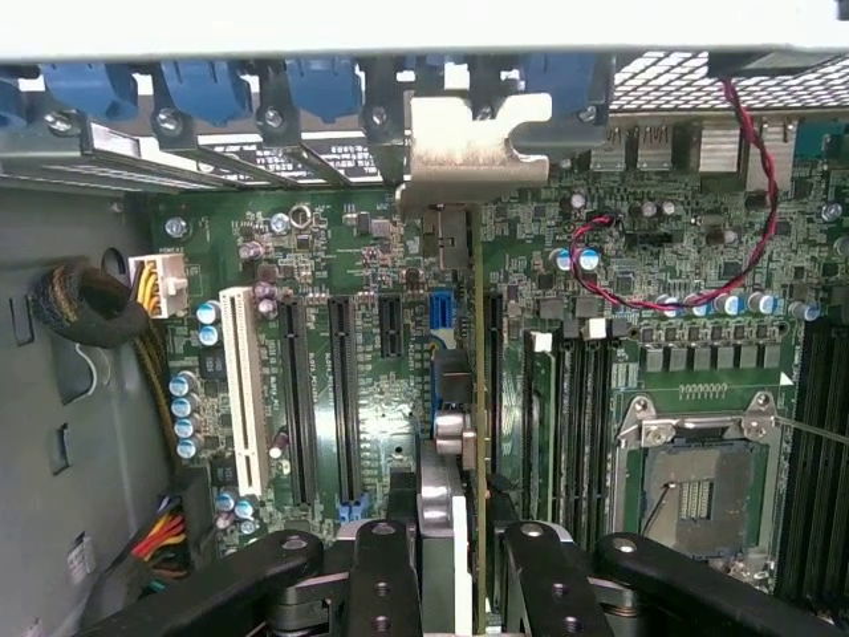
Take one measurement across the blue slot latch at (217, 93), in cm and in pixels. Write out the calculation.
Physical size ≈ 1.3 cm
Edges: (170, 93), (250, 93)
Size in the image = 250 − 170 = 80 px
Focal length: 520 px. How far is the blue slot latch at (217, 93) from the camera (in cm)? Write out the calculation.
Distance = focal length × physical size / size in the image = 520 × 1.3 / 80 = 8.4 cm
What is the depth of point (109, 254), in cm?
19.5
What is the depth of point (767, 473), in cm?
23.7
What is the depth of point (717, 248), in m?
0.22
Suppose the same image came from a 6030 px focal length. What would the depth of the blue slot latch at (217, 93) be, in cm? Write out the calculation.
Distance = focal length × physical size / size in the image = 6030 × 1.3 / 80 = 98.0 cm
